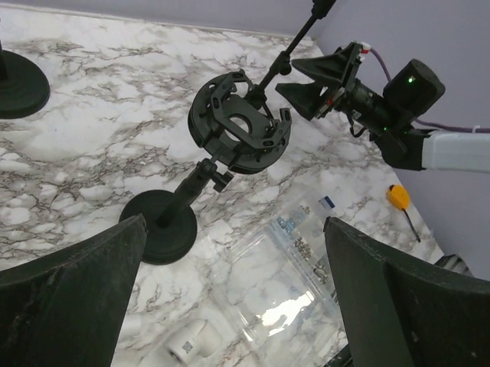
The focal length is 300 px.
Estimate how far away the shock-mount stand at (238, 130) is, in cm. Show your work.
Physical span ~ 10.2 cm
Opposite edges: (198, 91), (272, 163)
Apparent span = sqrt((272 - 198)**2 + (163 - 91)**2) = 103 px
Distance from the camera = focal length * physical span / apparent span = 300 * 10.2 / 103 = 29.7 cm
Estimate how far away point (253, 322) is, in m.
0.441
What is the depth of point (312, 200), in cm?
60.6
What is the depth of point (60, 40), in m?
0.488
